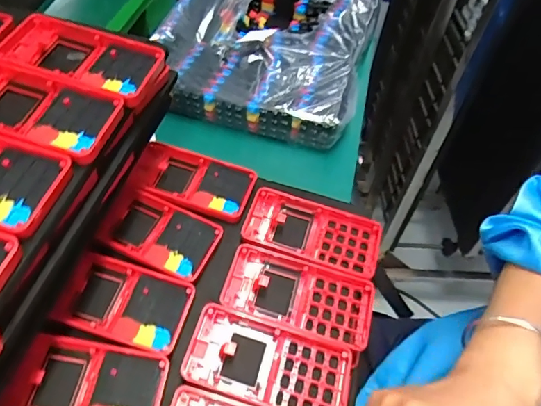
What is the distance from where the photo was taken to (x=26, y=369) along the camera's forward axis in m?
0.334

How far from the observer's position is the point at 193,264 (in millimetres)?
402

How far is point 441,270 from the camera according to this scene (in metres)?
1.240

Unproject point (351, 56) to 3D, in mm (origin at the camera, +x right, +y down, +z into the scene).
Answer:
(105, -192, 600)

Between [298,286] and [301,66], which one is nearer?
[298,286]

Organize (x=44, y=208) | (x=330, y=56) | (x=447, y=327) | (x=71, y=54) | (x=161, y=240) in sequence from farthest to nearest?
1. (x=330, y=56)
2. (x=447, y=327)
3. (x=161, y=240)
4. (x=71, y=54)
5. (x=44, y=208)

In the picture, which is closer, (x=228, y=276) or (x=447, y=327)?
(x=228, y=276)

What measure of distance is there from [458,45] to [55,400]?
30.80 inches

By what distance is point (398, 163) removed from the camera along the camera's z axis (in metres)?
1.087

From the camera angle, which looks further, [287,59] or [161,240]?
[287,59]

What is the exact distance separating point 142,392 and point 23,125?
0.211m

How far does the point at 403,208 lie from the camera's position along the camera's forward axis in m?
1.017

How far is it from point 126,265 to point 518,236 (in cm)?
35.0

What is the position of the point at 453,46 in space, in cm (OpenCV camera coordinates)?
(31.7, -27.2, 80.7)

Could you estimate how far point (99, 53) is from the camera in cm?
37.0

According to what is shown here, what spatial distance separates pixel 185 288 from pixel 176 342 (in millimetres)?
45

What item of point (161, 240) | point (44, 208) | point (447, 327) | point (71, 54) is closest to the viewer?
point (44, 208)

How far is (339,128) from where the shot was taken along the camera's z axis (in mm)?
531

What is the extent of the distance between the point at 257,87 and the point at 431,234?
1227 mm

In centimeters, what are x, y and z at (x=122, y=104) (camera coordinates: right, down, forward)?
(-10.9, -7.2, 32.9)

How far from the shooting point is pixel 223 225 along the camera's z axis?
1.426 feet

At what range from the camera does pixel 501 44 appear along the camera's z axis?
26.09 inches

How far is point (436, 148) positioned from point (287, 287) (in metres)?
0.540
